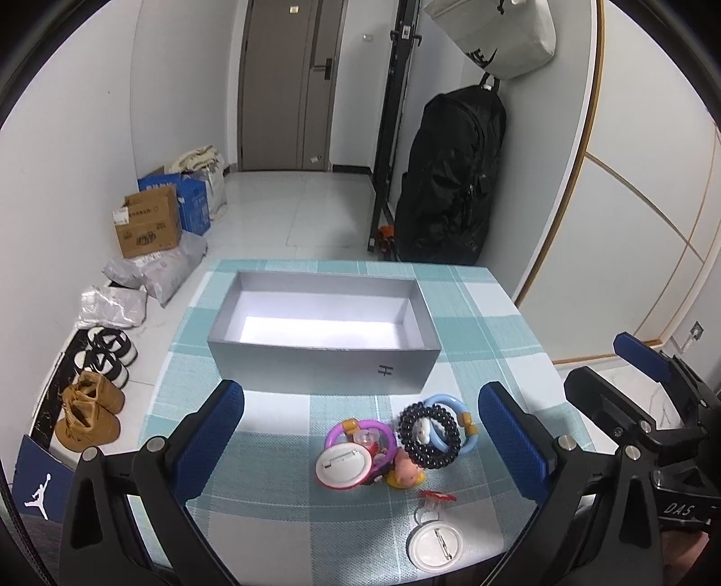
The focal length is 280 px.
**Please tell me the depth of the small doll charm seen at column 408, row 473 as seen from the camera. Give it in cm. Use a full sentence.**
By my estimate, the small doll charm seen at column 408, row 473 is 16.8cm from the camera.

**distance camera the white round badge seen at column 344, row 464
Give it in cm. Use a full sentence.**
From where the picture was taken, the white round badge seen at column 344, row 464 is about 16.7cm away.

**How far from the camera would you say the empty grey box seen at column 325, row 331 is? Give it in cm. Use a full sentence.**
The distance from the camera to the empty grey box seen at column 325, row 331 is 29.1cm.

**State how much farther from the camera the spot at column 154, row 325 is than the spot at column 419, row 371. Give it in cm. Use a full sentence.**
Taking the spot at column 419, row 371 as the reference, the spot at column 154, row 325 is farther away by 55.4cm.

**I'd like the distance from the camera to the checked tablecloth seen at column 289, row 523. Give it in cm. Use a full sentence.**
By my estimate, the checked tablecloth seen at column 289, row 523 is 14.5cm from the camera.

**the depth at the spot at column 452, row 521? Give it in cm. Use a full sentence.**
The camera sees the spot at column 452, row 521 at a depth of 15.3cm.

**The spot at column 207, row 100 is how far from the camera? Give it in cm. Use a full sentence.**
Along the camera's viewing axis, the spot at column 207, row 100 is 134.5cm out.

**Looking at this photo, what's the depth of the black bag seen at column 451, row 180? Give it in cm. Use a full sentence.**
From the lens, the black bag seen at column 451, row 180 is about 46.9cm away.

